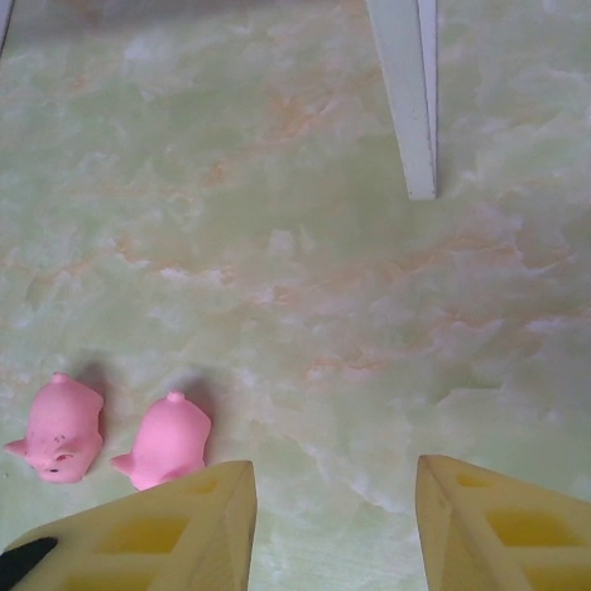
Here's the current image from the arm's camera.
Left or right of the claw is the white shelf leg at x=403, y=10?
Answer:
right
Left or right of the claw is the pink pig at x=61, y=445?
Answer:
left
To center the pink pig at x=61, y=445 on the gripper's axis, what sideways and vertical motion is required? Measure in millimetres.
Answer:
left 119 mm and down 81 mm
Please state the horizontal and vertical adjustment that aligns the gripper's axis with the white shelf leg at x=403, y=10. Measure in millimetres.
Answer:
right 17 mm and up 84 mm
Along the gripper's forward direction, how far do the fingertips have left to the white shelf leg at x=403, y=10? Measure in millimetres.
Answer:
66 mm
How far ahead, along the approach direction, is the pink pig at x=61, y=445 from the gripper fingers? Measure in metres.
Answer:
0.098 m
